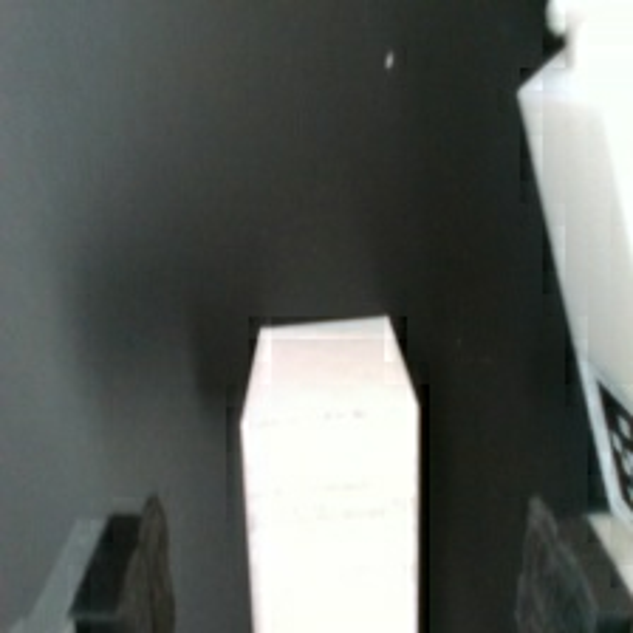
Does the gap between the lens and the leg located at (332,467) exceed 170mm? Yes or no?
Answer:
no
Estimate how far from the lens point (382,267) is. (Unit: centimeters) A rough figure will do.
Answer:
10cm
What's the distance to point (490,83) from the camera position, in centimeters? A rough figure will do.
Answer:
10cm
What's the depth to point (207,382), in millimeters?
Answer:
108mm
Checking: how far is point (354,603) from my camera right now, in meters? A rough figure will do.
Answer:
0.08m
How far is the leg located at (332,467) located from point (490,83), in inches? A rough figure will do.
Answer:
2in
